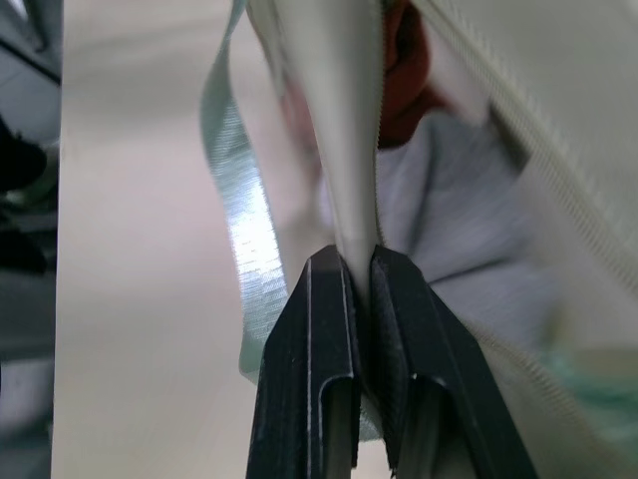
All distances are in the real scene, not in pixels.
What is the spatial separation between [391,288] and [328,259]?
16 mm

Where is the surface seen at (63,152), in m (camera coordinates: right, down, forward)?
(-0.179, -0.062, 0.277)

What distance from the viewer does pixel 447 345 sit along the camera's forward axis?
6.2cm

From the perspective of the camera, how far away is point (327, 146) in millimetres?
82

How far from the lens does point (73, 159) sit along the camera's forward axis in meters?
0.27

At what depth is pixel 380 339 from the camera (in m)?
0.07

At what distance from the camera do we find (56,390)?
211mm

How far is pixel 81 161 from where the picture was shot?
0.894ft

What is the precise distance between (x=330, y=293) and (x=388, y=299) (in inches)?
0.40

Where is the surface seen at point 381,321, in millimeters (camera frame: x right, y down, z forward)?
(12, 15, 72)

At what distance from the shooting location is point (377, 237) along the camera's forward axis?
0.275 feet

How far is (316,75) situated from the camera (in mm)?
81

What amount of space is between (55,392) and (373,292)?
0.21 metres

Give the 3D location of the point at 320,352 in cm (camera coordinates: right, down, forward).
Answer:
(0.1, 1.7, 6.0)

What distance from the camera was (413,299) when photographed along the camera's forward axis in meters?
0.07

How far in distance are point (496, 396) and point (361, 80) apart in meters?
0.06
